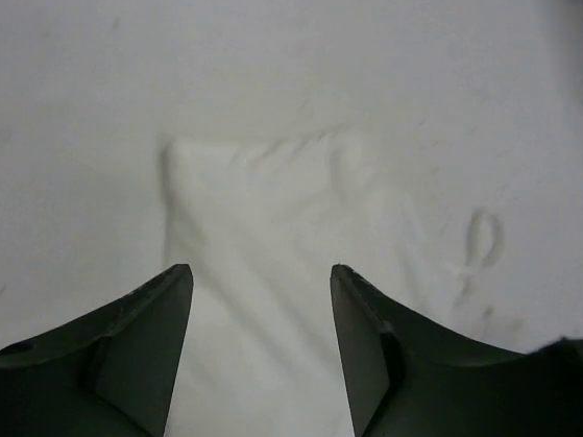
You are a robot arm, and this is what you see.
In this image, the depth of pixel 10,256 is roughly 21.5cm.
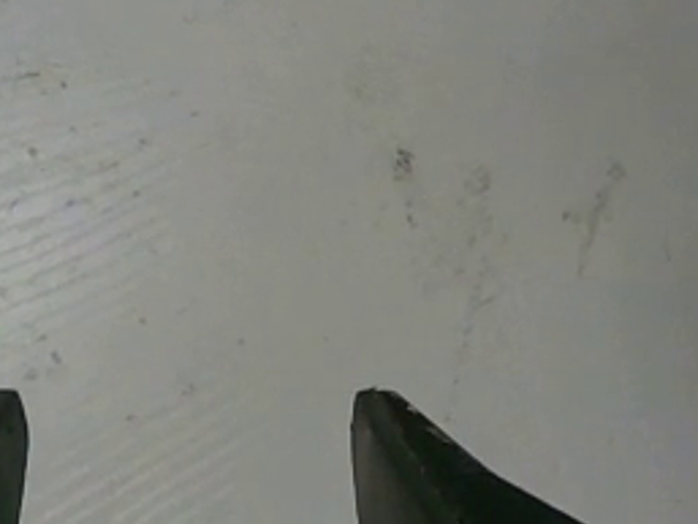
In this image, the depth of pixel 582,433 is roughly 33.7cm.
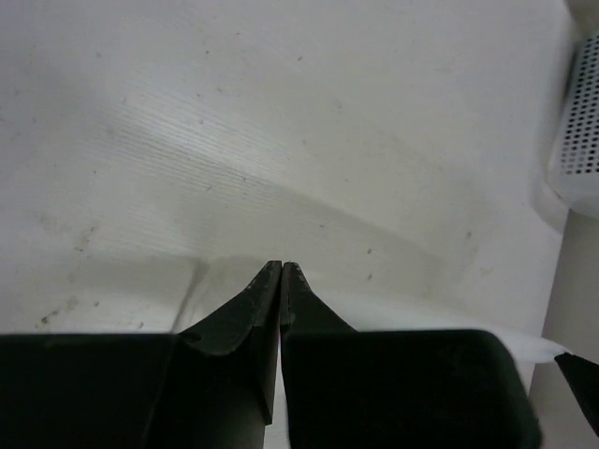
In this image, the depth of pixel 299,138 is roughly 29.6cm.
